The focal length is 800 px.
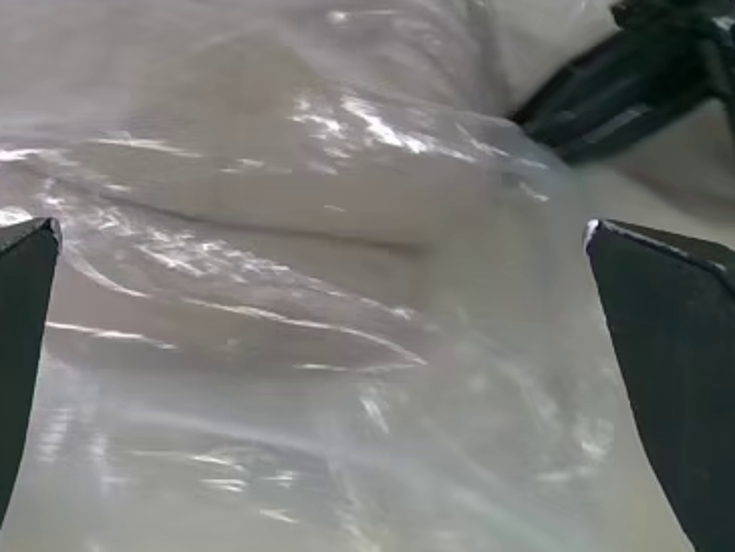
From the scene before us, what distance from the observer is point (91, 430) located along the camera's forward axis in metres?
0.169

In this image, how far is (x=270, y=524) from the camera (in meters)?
0.168

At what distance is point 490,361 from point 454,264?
29mm

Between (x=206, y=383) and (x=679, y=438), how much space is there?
116mm

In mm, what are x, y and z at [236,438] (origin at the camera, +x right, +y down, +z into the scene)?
(-29, 36, 177)

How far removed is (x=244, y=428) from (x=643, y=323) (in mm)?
105

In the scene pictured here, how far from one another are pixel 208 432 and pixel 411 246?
0.075 meters

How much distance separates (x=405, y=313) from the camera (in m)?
0.206

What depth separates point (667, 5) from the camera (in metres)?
0.227

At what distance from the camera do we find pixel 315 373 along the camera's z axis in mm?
190

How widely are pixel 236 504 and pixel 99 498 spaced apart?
0.029 metres

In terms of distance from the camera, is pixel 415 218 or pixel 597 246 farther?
pixel 415 218

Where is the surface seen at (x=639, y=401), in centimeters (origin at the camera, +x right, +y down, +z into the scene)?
(3.1, 1.4, 9.7)

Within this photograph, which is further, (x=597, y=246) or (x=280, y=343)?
(x=280, y=343)

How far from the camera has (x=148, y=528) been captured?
0.533 feet

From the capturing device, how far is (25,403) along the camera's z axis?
3.43 inches

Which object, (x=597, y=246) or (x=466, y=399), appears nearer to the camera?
(x=597, y=246)

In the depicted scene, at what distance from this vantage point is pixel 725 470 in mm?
80

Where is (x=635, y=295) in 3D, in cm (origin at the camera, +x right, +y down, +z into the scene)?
(3.1, 0.2, 9.9)

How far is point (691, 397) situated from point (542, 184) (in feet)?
0.536

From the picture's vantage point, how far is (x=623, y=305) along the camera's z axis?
4.00 inches
